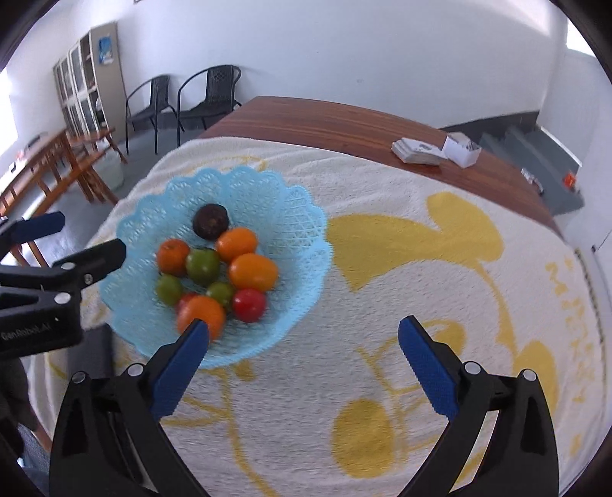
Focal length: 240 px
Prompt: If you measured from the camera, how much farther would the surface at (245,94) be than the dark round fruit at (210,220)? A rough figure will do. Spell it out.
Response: one hundred forty-seven centimetres

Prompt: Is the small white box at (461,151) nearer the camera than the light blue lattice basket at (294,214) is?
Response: no

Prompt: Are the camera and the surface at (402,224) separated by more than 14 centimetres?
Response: yes

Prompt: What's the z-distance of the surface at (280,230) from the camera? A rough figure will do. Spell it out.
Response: twenty-four centimetres

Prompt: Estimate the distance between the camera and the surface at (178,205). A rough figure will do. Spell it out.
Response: twenty-four centimetres

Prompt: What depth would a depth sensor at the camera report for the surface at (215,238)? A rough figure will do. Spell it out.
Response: twenty-four centimetres

